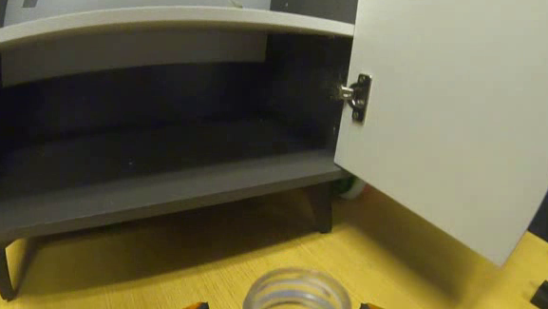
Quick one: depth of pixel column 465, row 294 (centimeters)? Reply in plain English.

Pixel column 465, row 294 sits 27.2 cm from the camera.

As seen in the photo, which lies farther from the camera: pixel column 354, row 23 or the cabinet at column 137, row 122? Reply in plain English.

Comparing how far pixel column 354, row 23 and the cabinet at column 137, row 122 are from the camera, the farther is the cabinet at column 137, row 122.

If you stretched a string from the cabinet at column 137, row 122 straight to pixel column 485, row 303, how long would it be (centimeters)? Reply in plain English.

The real-world distance between the cabinet at column 137, row 122 and pixel column 485, row 303 is approximately 58.2 cm.

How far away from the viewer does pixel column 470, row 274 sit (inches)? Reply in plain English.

From where the picture was taken, pixel column 470, row 274 is about 12.0 in away.

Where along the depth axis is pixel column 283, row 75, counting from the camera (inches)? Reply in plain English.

Relative to the camera, pixel column 283, row 75 sits at a depth of 18.8 in.

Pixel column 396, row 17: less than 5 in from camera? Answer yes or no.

no

